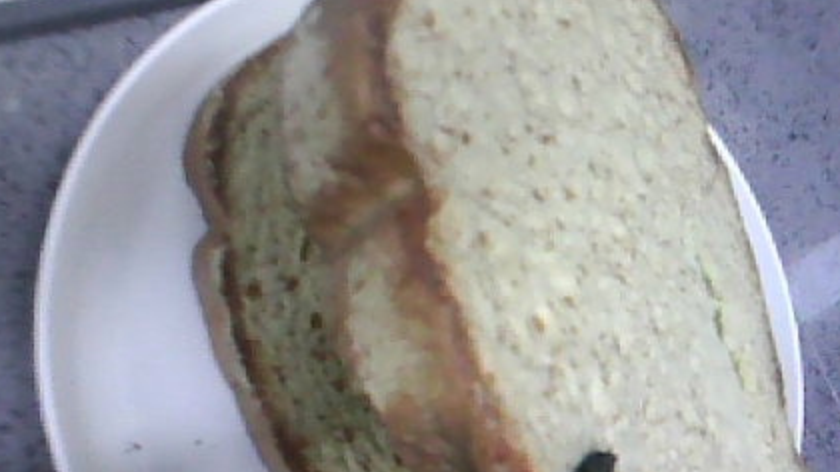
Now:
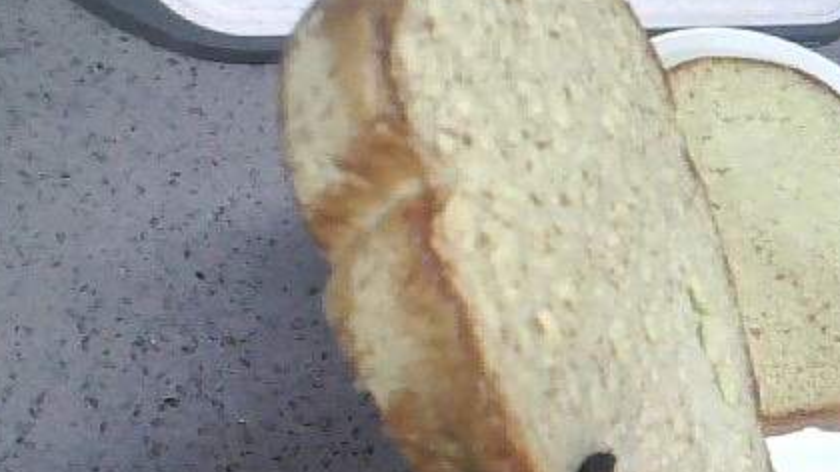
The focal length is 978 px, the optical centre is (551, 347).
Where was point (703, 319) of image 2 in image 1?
moved
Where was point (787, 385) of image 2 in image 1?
out of view
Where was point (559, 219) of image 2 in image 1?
moved
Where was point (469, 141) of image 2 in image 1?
moved
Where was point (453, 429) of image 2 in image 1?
moved
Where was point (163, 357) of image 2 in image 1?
out of view
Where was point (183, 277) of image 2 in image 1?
out of view
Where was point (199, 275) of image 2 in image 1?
out of view
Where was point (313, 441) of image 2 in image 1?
out of view
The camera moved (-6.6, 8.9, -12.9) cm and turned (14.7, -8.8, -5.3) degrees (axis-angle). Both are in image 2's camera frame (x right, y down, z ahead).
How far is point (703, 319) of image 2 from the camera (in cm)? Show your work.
In image 1: it moved, so can't triangulate
Depth ~ 17.8 cm
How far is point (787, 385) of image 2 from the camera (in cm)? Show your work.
In image 1: out of view, so can't triangulate
Depth ~ 30.7 cm
